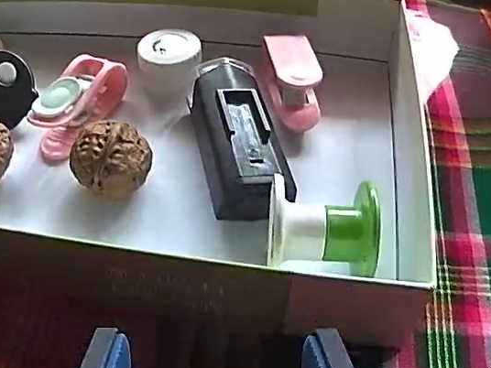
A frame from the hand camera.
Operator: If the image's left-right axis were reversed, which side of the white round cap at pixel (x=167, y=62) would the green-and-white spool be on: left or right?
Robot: left
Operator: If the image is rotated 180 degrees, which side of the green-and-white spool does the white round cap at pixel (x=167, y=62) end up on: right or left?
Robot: right
